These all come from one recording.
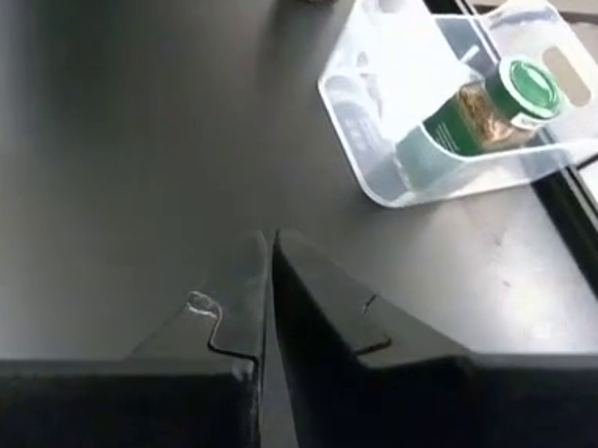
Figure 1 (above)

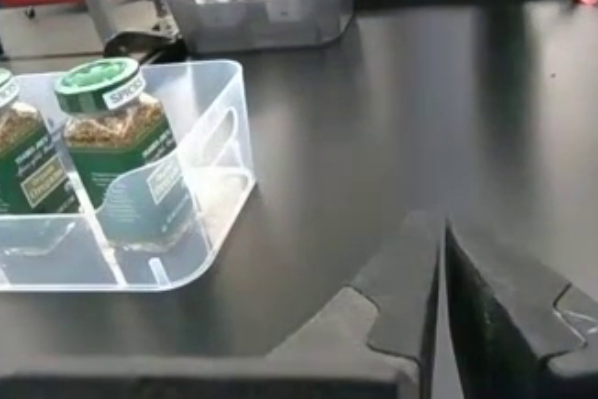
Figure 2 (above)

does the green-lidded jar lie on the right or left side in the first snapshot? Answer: right
